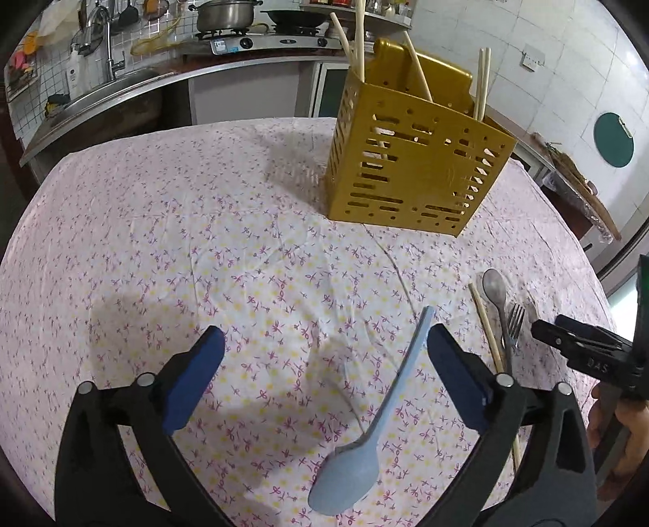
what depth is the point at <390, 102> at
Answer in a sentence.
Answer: I'd estimate 14.3 centimeters.
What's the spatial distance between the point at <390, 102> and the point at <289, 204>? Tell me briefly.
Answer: About 13.0 centimeters, straight-line.
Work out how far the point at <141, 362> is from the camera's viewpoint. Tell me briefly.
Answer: Close to 12.4 centimeters.
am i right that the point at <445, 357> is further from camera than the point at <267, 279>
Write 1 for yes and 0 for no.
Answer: 0
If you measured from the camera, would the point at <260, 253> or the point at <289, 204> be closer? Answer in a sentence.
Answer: The point at <260, 253> sits closer.
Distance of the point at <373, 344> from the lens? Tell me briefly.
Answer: 16.6 centimeters from the camera.
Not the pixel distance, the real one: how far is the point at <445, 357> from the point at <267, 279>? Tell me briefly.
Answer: roughly 13.4 centimeters
